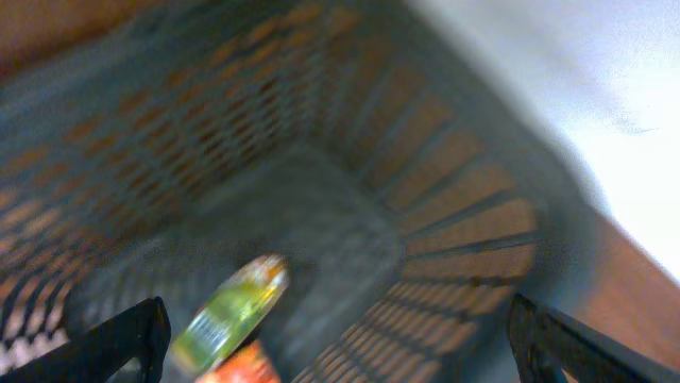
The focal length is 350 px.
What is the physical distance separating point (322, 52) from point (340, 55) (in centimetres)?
2.1

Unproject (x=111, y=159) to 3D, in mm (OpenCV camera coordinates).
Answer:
(-180, -26, 267)

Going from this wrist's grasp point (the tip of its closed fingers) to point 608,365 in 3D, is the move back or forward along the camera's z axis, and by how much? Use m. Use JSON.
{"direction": "back", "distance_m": 0.034}

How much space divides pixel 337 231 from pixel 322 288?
0.240 feet

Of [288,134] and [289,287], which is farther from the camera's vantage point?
[288,134]

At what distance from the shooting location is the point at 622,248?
1.768 ft

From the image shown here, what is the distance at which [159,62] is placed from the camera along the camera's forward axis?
0.769 feet

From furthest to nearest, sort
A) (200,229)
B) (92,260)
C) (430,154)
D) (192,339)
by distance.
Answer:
(200,229) > (92,260) > (192,339) > (430,154)

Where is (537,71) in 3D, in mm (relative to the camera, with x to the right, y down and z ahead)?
(285, -176, 498)

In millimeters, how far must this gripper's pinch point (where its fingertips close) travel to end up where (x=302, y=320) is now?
331

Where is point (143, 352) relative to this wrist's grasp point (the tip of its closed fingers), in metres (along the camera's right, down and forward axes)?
(-0.049, 0.006, -0.010)

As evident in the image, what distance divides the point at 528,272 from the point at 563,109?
0.380 m

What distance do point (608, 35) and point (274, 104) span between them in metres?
0.401

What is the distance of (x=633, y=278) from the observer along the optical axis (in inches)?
20.74

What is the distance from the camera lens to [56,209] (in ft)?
0.879

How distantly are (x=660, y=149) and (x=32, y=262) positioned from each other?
0.706 meters

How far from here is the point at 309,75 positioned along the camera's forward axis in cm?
34.8

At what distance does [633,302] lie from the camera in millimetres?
515

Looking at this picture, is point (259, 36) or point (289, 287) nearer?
point (259, 36)

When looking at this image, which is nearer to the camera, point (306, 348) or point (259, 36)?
point (259, 36)

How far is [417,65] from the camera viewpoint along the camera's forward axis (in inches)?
10.12

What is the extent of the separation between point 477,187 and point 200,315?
0.289m

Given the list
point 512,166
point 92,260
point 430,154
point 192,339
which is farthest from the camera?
point 92,260

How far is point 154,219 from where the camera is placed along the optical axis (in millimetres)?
384

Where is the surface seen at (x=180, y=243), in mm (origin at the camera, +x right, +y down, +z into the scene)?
(-192, 60, 410)

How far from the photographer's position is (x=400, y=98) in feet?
0.965

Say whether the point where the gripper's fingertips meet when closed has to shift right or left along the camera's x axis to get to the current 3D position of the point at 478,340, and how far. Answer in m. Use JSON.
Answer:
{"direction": "right", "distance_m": 0.086}
